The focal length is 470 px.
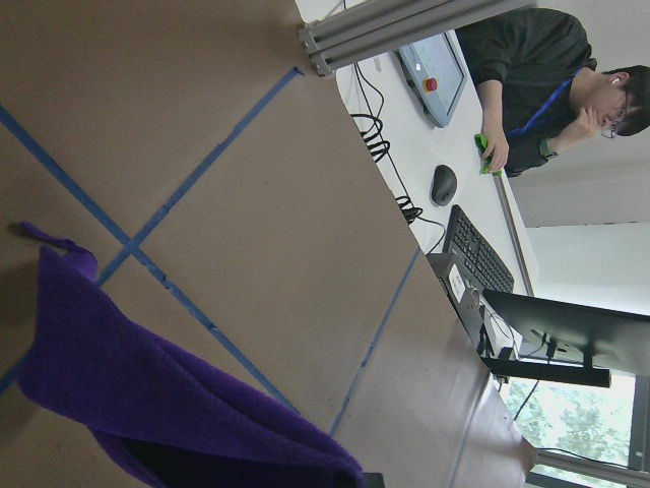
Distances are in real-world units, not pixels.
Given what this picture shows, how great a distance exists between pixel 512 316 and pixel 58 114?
3.195 ft

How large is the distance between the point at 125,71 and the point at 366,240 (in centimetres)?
43.0

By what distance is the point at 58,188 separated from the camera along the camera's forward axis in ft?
1.366

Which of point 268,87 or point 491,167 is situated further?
point 491,167

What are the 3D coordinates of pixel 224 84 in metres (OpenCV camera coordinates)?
(-0.118, -0.191, 0.557)

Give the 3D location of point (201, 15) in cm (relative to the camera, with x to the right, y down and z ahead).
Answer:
(-14.0, -26.1, 53.4)

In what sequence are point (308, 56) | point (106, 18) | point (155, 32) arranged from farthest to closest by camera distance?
point (308, 56) → point (155, 32) → point (106, 18)

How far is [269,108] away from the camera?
2.005 ft

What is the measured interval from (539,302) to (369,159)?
0.470 metres

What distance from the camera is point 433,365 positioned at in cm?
92.3

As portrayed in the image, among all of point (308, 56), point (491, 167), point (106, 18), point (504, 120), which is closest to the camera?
point (106, 18)

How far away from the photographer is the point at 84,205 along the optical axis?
43.3 cm

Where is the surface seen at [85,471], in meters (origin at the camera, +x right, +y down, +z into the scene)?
(-0.217, 0.203, 0.426)

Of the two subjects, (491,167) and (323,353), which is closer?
(323,353)

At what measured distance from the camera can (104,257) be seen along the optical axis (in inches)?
17.51

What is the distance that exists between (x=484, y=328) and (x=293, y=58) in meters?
0.904

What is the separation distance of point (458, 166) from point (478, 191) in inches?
5.63

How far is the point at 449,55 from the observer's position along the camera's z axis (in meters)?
1.183

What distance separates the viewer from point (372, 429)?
0.765m

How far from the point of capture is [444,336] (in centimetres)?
96.0

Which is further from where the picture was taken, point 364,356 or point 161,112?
point 364,356

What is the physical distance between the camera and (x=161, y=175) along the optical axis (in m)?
0.493

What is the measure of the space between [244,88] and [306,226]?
0.197 metres
